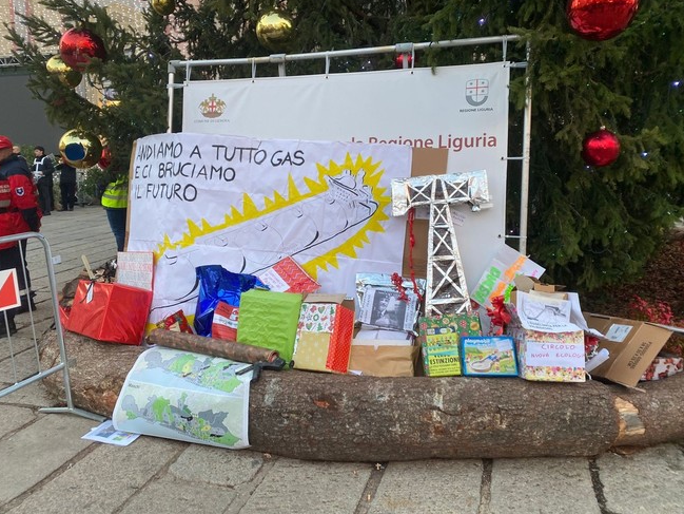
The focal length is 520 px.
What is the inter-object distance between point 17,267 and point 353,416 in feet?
13.9

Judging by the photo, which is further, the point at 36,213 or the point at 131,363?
the point at 36,213

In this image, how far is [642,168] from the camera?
11.7ft

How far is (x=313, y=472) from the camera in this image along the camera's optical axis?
9.50 ft

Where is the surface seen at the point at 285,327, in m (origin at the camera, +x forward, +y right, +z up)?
(3.37, -0.37, -0.46)

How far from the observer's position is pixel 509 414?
9.15 ft

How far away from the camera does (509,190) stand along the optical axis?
14.1 ft

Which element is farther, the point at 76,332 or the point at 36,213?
the point at 36,213

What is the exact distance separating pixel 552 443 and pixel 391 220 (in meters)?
1.89

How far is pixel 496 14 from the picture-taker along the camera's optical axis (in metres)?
3.80

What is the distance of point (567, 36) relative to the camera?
3.34m

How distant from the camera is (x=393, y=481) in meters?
2.78

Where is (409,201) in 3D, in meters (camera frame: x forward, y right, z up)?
(3.74, 0.49, 0.41)

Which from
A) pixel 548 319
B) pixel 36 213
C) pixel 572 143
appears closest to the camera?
pixel 548 319

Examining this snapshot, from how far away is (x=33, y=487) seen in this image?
280 centimetres

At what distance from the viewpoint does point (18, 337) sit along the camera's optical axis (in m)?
5.11

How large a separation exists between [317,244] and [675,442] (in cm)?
268

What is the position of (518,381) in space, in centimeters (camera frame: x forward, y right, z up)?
(296, 101, -71)

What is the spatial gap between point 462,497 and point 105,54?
490 centimetres

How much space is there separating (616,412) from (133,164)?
430 centimetres

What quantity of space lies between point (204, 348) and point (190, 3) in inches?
172

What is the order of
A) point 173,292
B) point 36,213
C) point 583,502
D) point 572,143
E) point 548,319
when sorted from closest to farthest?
point 583,502 < point 548,319 < point 572,143 < point 173,292 < point 36,213

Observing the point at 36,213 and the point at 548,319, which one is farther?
the point at 36,213
